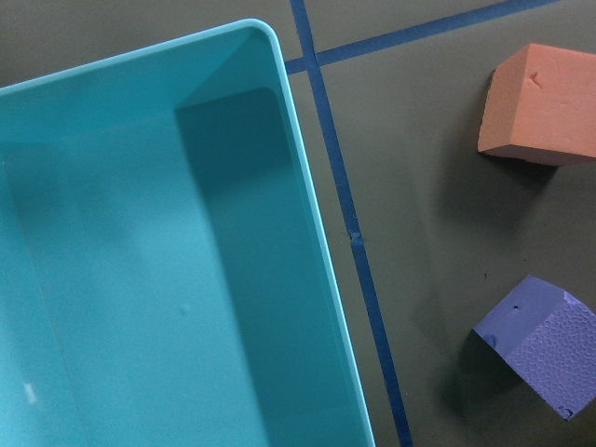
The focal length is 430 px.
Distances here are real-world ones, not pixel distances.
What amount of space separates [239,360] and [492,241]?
8.50 inches

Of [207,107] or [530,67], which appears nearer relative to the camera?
[530,67]

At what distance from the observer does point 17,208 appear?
1.115 ft

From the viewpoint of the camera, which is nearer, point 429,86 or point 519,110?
point 519,110

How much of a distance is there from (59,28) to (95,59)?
0.04 m

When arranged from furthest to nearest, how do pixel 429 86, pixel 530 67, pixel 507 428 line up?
pixel 507 428
pixel 429 86
pixel 530 67

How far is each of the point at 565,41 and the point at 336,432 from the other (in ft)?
1.12

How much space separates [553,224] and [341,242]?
0.16 meters

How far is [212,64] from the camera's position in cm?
25.9

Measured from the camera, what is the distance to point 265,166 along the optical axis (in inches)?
12.93

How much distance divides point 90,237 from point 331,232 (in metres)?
0.19

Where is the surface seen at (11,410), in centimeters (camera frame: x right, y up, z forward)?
(-20.4, -13.1, 30.5)

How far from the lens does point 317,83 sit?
322 mm

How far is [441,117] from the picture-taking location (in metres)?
0.32

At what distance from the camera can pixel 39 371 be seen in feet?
1.09

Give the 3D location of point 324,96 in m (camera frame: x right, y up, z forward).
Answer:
(0.019, 0.097, 0.322)

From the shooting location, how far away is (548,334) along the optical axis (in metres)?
0.28

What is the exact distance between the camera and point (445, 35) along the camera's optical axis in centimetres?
31.4

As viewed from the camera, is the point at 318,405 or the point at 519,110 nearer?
the point at 519,110

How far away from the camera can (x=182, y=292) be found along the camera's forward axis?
341mm

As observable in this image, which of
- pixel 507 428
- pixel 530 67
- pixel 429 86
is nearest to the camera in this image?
pixel 530 67

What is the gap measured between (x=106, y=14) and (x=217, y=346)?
0.27 meters

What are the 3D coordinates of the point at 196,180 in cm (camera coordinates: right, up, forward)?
(-7.8, 3.5, 33.2)
